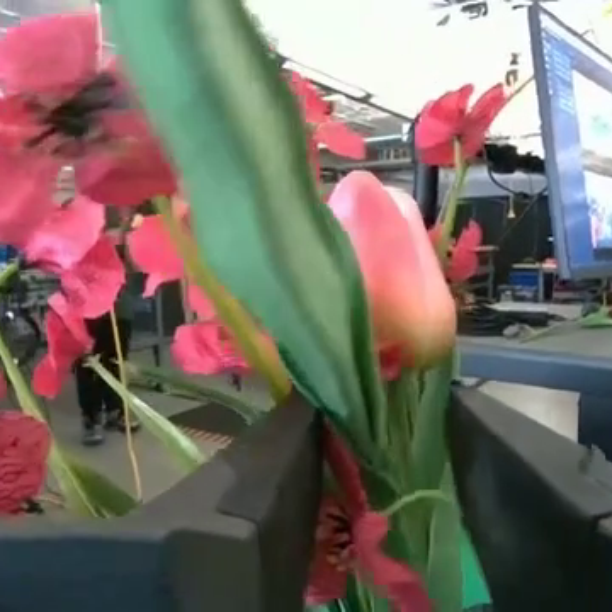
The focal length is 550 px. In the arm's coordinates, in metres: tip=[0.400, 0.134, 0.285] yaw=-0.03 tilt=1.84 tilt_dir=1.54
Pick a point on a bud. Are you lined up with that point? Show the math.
Bud: at (393, 262)
Going straight down, the gripper lands at: (389, 407)
Error right in the picture ≈ 0.001 m
Error up in the picture ≈ 0.003 m
Picture right, in the arm's axes = (cos(yaw), sin(yaw)) = (cos(-0.03), sin(-0.03)) = (1.000, -0.030)
Picture up, in the arm's axes = (-sin(yaw), cos(yaw)) = (0.030, 1.000)
Move = error right · picture right + error up · picture up = 0.001 · (1.000, -0.030) + 0.003 · (0.030, 1.000) = (0.001, 0.003) m
Goal = tip + move = (0.400, 0.134) + (0.001, 0.003) = (0.401, 0.137) m
Length of the move = √(0.001² + 0.003²) = 0.003 m
Lined up (within 0.02 m)? 0.003 < 0.02, so yes
